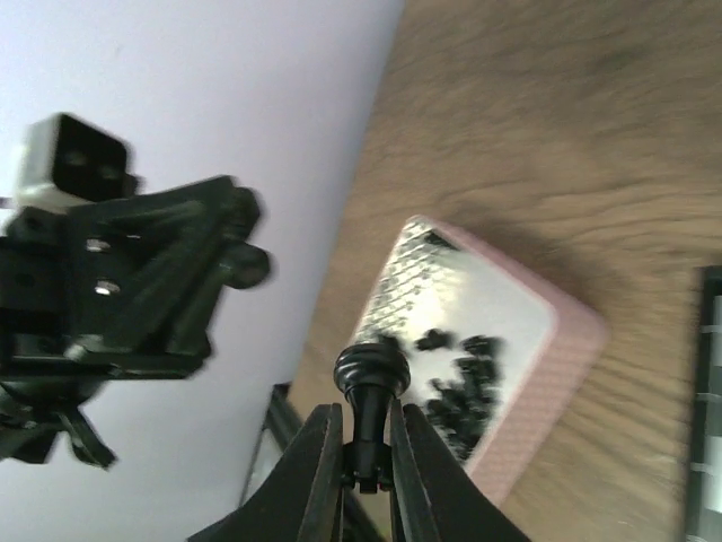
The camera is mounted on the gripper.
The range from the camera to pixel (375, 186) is 53.1 cm.
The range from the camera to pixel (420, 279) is 40.9 cm.
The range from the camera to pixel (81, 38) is 47.8 cm.
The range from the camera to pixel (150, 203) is 18.0 cm.
